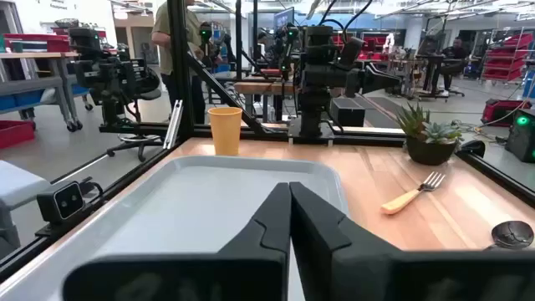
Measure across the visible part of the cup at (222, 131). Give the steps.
True span ≈ 6.8 cm
Edge pixels: (211, 131), (240, 131)
Apparent span = 240 − 211 = 29 px
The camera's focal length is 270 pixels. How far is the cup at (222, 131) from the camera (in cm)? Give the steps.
Depth = focal length × true span ÷ apparent span = 270 × 6.8 ÷ 29 = 63.3 cm
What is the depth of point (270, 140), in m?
0.80
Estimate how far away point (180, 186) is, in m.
0.53
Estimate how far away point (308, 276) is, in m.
0.08
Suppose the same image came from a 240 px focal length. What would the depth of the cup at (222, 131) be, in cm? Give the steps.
Depth = focal length × true span ÷ apparent span = 240 × 6.8 ÷ 29 = 56.3 cm
